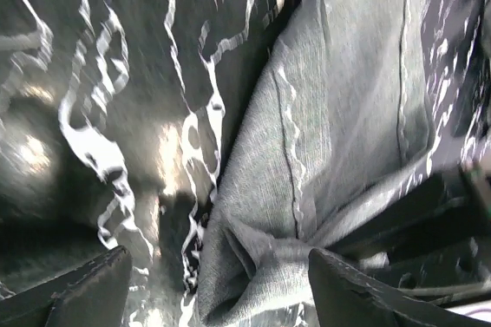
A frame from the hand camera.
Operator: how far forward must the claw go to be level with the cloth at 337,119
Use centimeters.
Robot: 11.9
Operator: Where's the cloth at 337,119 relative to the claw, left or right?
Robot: right
